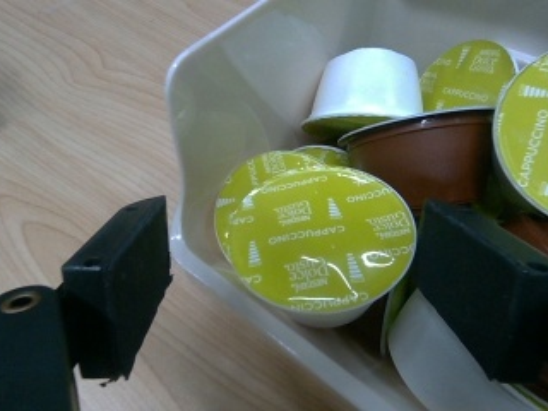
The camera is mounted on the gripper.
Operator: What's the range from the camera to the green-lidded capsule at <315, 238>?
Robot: 10.7 cm
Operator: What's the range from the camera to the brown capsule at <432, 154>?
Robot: 11.3 cm
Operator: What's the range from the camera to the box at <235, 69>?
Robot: 11.7 cm
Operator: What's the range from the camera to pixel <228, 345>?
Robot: 16.3 cm
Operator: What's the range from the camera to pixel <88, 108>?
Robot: 25.1 cm
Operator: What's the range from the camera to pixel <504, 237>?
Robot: 7.5 cm
